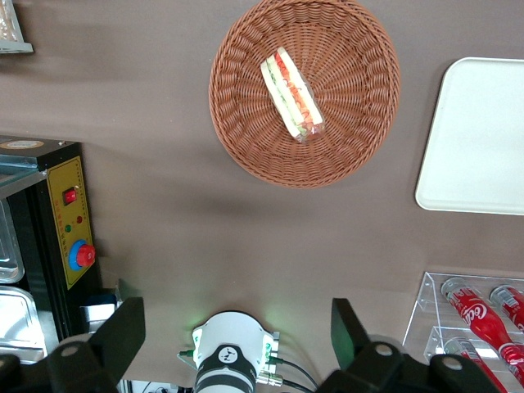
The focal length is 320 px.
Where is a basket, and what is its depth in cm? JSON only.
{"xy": [246, 139], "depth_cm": 54.9}
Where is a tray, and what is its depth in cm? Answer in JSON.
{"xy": [479, 139], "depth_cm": 55.4}
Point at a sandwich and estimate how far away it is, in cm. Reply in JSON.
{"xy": [291, 92], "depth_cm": 44.9}
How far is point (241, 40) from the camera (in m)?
0.47
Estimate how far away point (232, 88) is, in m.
0.52
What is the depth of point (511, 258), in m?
0.65
